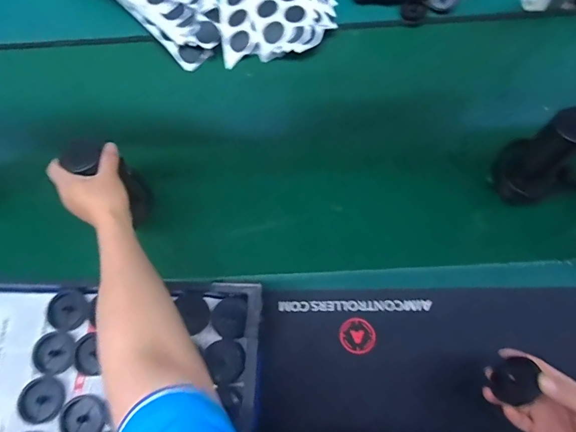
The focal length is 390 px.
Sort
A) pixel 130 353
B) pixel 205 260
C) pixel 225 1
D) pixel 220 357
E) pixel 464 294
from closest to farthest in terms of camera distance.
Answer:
pixel 130 353 → pixel 220 357 → pixel 464 294 → pixel 205 260 → pixel 225 1

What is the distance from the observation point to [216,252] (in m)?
0.75

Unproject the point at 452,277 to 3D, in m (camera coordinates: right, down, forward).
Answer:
(0.242, 0.090, 0.580)

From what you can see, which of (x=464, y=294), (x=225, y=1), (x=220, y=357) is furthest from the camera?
(x=225, y=1)

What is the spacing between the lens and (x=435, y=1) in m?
0.80

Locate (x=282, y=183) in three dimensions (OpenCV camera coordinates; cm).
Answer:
(-1.0, -6.6, 79.5)

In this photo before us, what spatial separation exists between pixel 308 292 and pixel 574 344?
13.90 inches

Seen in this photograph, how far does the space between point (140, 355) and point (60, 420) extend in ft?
0.86

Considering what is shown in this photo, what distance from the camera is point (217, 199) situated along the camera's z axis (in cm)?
76.3

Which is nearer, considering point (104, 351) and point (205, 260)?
point (104, 351)

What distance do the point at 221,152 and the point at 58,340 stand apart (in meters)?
0.42

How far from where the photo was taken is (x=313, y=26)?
76.6 centimetres

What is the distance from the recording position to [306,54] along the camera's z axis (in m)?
0.77

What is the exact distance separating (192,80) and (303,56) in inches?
8.76

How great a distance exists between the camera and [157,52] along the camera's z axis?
0.77 meters

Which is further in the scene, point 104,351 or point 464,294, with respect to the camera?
point 464,294

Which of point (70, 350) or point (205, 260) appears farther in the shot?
point (205, 260)

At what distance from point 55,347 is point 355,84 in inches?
25.80

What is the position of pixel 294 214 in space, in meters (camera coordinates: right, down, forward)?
(0.013, -0.003, 0.801)

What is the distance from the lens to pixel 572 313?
52.1cm

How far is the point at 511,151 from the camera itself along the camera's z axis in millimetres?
555

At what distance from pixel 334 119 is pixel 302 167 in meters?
0.11

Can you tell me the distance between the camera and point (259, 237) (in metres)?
0.79
